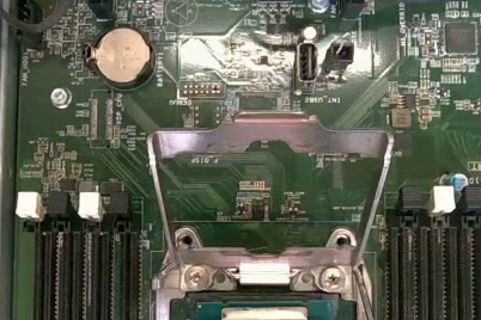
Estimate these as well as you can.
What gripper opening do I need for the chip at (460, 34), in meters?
0.012 meters
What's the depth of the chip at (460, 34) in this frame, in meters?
0.172 meters
